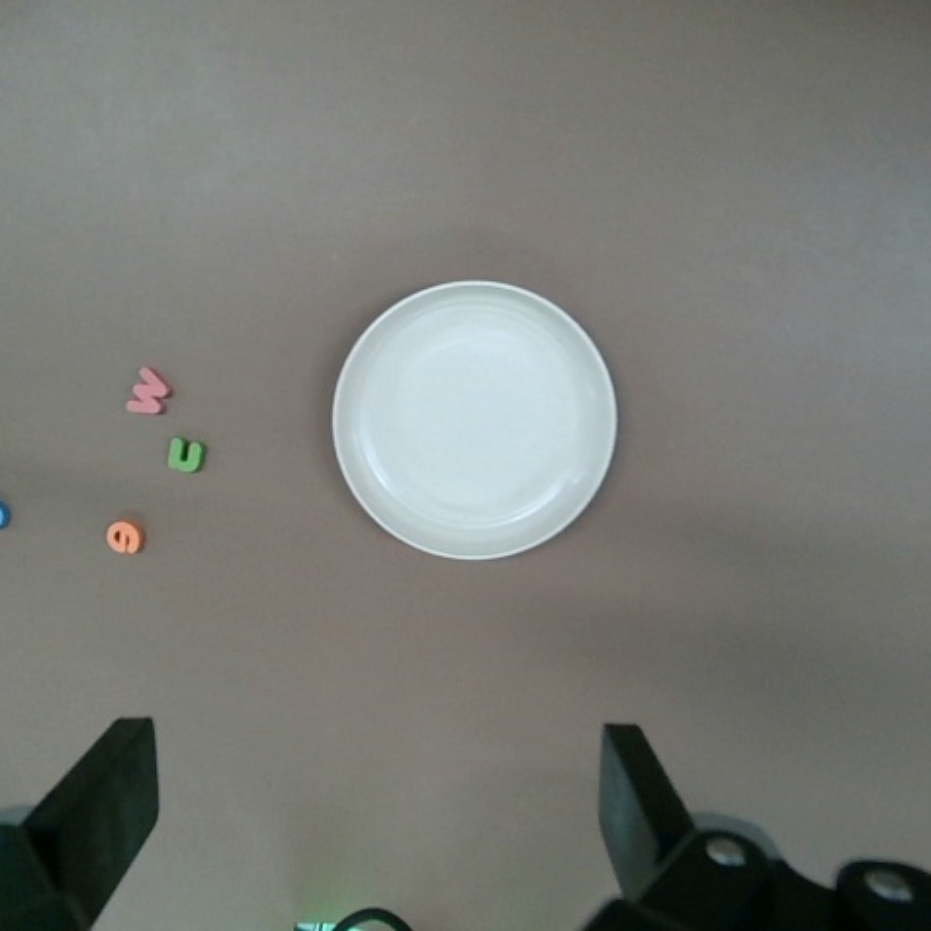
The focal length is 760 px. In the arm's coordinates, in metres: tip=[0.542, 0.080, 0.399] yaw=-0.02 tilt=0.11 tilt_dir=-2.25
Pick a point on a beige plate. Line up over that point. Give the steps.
Beige plate: at (474, 419)
Spot straight below the gripper: (450, 436)
Offset right in the image: about 0.018 m
Offset up in the image: about 0.012 m
Image right, in the arm's axes = (cos(yaw), sin(yaw)) = (cos(-0.02), sin(-0.02)) = (1.000, -0.020)
Image up, in the arm's axes = (-sin(yaw), cos(yaw)) = (0.020, 1.000)
Move = offset right * image right + offset up * image up = 0.018 * (1.000, -0.020) + 0.012 * (0.020, 1.000) = (0.018, 0.012) m
New position = tip + move = (0.542, 0.080) + (0.018, 0.012) = (0.560, 0.092) m
Length of the move = sqrt(0.018^2 + 0.012^2) = 0.022 m
Lined up already (within 0.02 m)? 0.022 >= 0.02, so no
